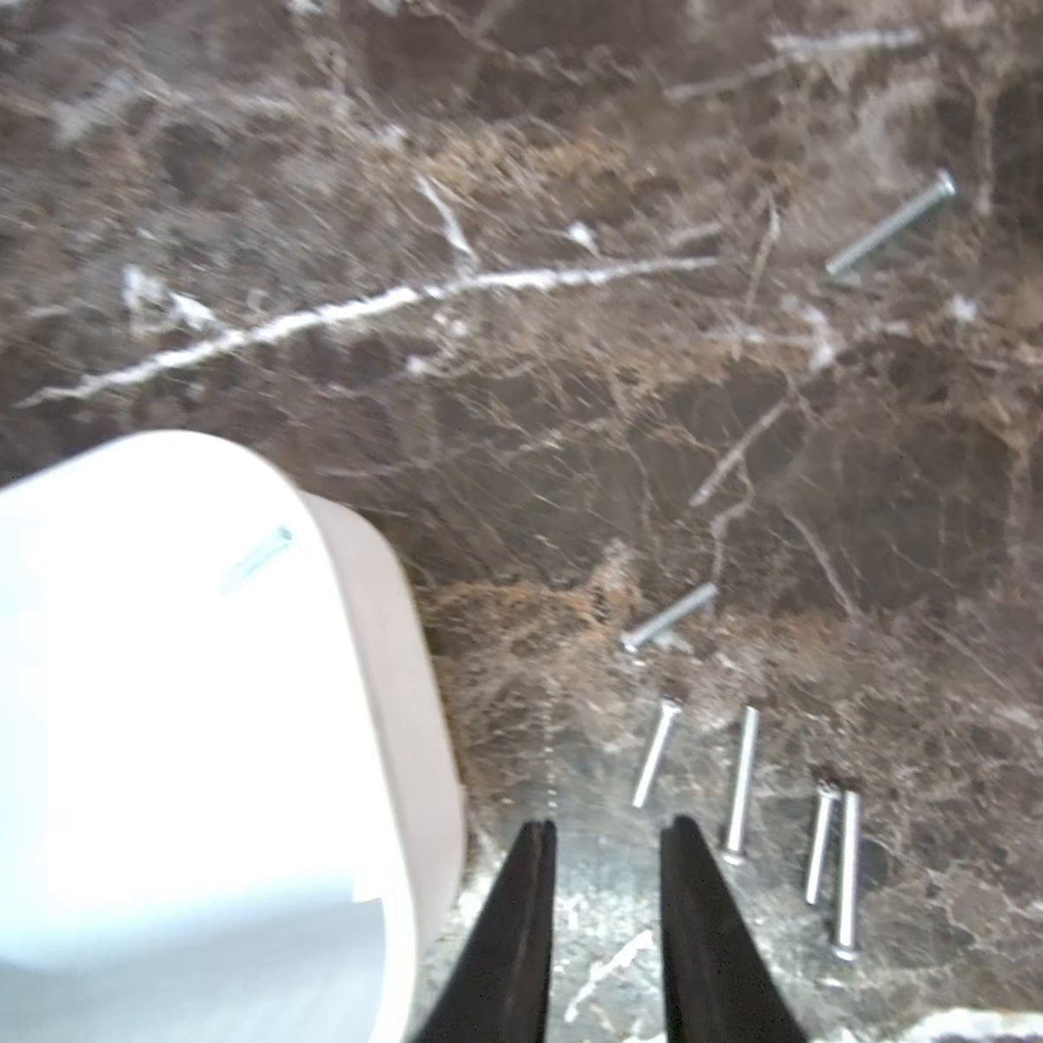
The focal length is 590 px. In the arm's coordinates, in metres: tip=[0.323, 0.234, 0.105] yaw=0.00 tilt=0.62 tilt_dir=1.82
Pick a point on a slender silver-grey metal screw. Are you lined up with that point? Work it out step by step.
Slender silver-grey metal screw: pixel (943, 189)
Where the gripper would land if lowered vertically: (649, 741)
Gap right in the picture ≈ 0.091 m
Gap up in the picture ≈ 0.157 m
Picture right, in the arm's axes = (cos(yaw), sin(yaw)) = (cos(0.00), sin(0.00)) = (1.000, 0.000)
Picture up, in the arm's axes = (-sin(yaw), cos(yaw)) = (0.000, 1.000)
Move = gap right × picture right + gap up × picture up = 0.091 × (1.000, 0.000) + 0.157 × (0.000, 1.000) = (0.091, 0.157) m
Target = tip + move = (0.323, 0.234) + (0.091, 0.157) = (0.414, 0.391) m
Length of the move = √(0.091² + 0.157²) = 0.181 m
Lined up (within 0.02 m)? 0.181 ≥ 0.02, so no
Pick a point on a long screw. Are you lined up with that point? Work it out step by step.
Long screw: pixel (827, 787)
Where the gripper would land if lowered vertically: (649, 741)
Gap right in the picture ≈ 0.053 m
Gap up in the picture ≈ -0.012 m
Picture right, in the arm's axes = (cos(yaw), sin(yaw)) = (cos(0.00), sin(0.00)) = (1.000, 0.000)
Picture up, in the arm's axes = (-sin(yaw), cos(yaw)) = (0.000, 1.000)
Move = gap right × picture right + gap up × picture up = 0.053 × (1.000, 0.000) + (-0.012) × (0.000, 1.000) = (0.053, -0.012) m
Target = tip + move = (0.323, 0.234) + (0.053, -0.012) = (0.376, 0.222) m
Length of the move = √(0.053² + (-0.012)²) = 0.054 m
Lined up (within 0.02 m)? 0.054 ≥ 0.02, so no
